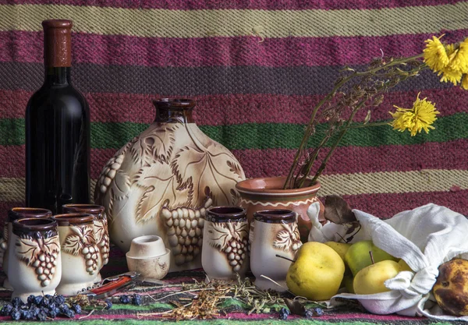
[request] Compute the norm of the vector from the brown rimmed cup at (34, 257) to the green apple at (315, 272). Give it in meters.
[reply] Estimated: 0.295 m.
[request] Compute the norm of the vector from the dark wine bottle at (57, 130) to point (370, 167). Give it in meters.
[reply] Estimated: 0.472 m.
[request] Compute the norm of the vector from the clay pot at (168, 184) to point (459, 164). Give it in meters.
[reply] Estimated: 0.454 m.
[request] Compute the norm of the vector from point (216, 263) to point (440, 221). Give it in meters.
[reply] Estimated: 0.251 m.
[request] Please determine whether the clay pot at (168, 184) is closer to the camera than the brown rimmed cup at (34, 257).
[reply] No
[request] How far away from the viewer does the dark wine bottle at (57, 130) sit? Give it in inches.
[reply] About 45.4 in.
